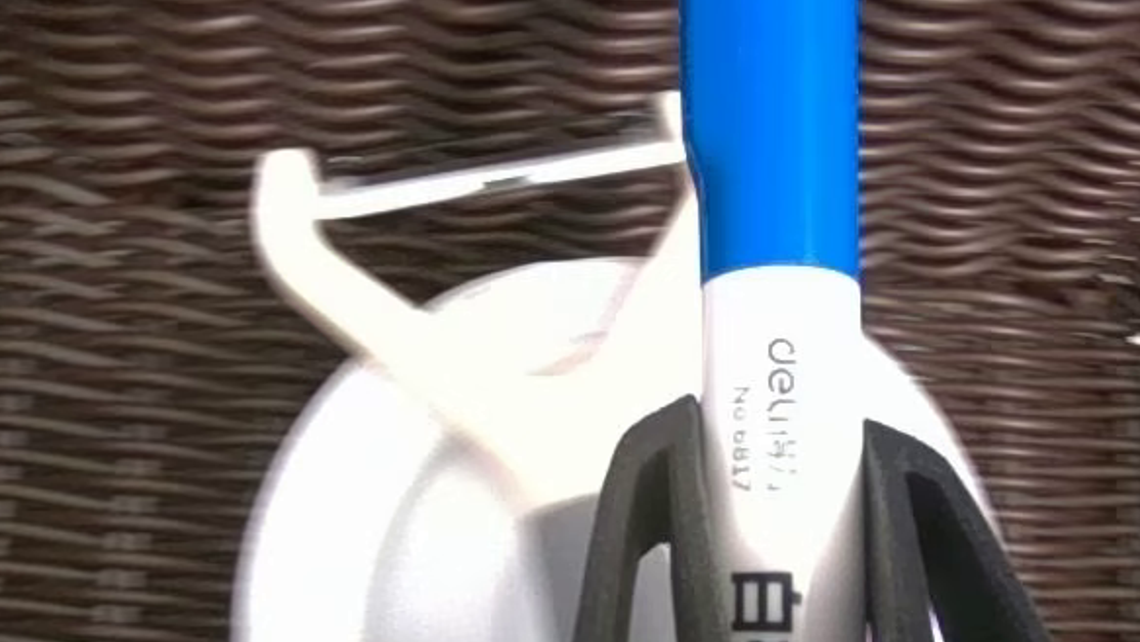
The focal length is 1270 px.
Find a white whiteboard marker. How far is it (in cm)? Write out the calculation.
Position in the image: (771, 94)
Endpoints: (715, 474), (859, 470)
Size in pixels = √((859 - 715)² + (474 - 470)²) = 144 px
Real size ≈ 1.7 cm
Distance = focal length · real size / size in pixels = 1270 · 1.7 / 144 = 15.0 cm
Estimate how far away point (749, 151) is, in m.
0.147
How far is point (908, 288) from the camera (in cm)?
23.7
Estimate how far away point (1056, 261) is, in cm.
23.4
